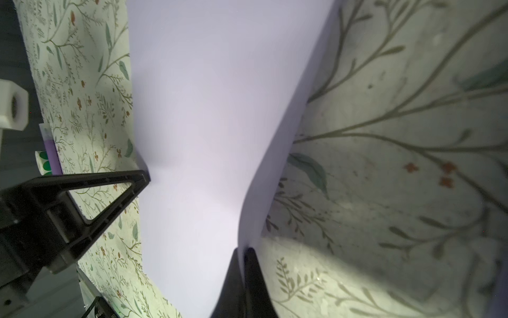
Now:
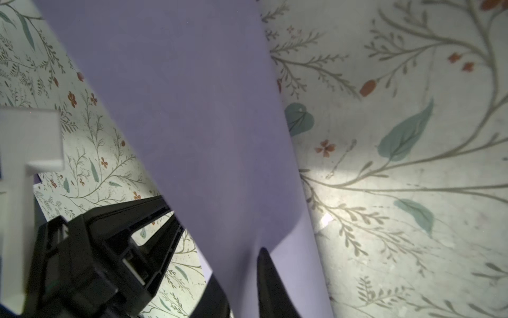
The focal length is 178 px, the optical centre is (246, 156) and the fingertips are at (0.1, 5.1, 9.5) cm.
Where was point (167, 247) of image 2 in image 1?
[104, 217]
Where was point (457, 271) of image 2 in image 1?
[363, 242]
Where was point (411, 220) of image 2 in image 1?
[305, 178]
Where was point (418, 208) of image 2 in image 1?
[308, 162]
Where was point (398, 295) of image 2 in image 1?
[315, 282]
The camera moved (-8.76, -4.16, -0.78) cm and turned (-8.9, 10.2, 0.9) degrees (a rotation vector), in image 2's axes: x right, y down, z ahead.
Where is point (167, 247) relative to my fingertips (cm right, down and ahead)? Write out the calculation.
Match in image 1: (104, 217)
Lens distortion: small
Corrected for the turn = (104, 217) rotated by (8.9, -10.2, -0.9) degrees = (53, 198)
Parallax in x = 53 - 167 = -114 px
Pixels from centre = 53 - 246 = -193 px
Depth = (focal length · move right - pixels from centre · move ahead) / parallax = (178 · (-8.76) - (-193) · (-0.78)) / (-114) = (-1559.28 - 150.54) / (-114) = -1709.82 / (-114) = 15.0 cm
Right of the camera ≈ -6.6 cm
Down from the camera ≈ 7.2 cm
Offset = (right, down, depth) - fingertips = (-6.6, 7.2, 15.0) - (0.1, 5.1, 9.5) = (-6.7, 2.1, 5.5) cm
Would the fingertips close on that exact spot? no
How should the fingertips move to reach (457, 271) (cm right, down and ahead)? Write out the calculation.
Match in image 1: (363, 242)
Lens distortion: small
Corrected for the turn = (363, 242) rotated by (8.9, -10.2, -0.9) degrees = (318, 203)
Parallax in x = 318 - 457 = -139 px
Pixels from centre = 318 - 246 = 72 px
Depth = (focal length · move right - pixels from centre · move ahead) / parallax = (178 · (-8.76) - 72 · (-0.78)) / (-139) = (-1559.28 - (-56.16)) / (-139) = -1503.12 / (-139) = 10.8 cm
Right of the camera ≈ 12.9 cm
Down from the camera ≈ 6.5 cm
Offset = (right, down, depth) - fingertips = (12.9, 6.5, 10.8) - (0.1, 5.1, 9.5) = (12.8, 1.4, 1.3) cm
Would the fingertips close on that exact spot? no
